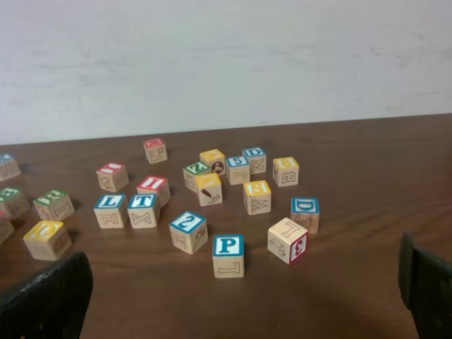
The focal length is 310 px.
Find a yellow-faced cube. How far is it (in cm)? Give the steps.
Location: (257, 189)
Edge pixels: (257, 181), (257, 213)
Size in the image = 213 - 181 = 32 px
Real size ≈ 4.0 cm
Distance = focal length × real size / size in the image = 310 × 4.0 / 32 = 38.8 cm
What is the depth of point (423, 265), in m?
0.084
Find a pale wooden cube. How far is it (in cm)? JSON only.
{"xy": [48, 241], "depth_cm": 31.3}
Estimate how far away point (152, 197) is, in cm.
37.2
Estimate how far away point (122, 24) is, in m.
0.515
